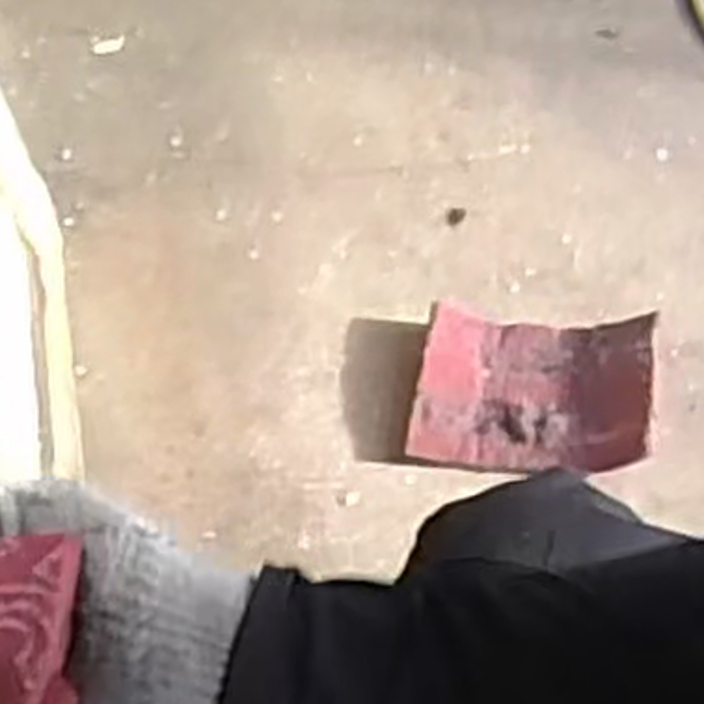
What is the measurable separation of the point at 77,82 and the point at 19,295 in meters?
0.317

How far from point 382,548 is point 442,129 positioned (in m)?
0.456

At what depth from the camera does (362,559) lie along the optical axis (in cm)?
108.0

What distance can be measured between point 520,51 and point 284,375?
0.439 meters

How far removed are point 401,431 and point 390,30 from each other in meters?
0.487

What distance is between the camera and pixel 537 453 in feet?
3.595

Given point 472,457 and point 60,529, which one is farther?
point 472,457

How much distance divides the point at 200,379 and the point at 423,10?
0.476 metres

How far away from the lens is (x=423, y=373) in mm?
1137

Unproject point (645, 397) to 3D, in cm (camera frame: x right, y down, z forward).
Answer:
(24.0, 3.7, 107.8)

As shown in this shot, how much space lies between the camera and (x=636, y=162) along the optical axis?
127.3cm

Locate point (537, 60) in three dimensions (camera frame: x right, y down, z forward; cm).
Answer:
(18.9, -29.7, 136.1)

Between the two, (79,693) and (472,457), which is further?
(472,457)

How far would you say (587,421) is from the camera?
3.592 ft

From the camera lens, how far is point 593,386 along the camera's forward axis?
1108mm

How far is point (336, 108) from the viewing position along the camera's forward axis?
1353mm

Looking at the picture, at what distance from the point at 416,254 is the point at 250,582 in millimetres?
827

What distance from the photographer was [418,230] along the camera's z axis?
1258 mm

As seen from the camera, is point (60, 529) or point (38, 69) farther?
point (38, 69)

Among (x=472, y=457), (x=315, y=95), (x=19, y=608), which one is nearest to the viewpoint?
(x=19, y=608)

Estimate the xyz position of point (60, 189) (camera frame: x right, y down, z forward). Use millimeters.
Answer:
(-272, -154, 1327)

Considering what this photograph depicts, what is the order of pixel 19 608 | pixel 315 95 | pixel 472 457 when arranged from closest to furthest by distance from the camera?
1. pixel 19 608
2. pixel 472 457
3. pixel 315 95

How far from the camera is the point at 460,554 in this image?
55.8 cm
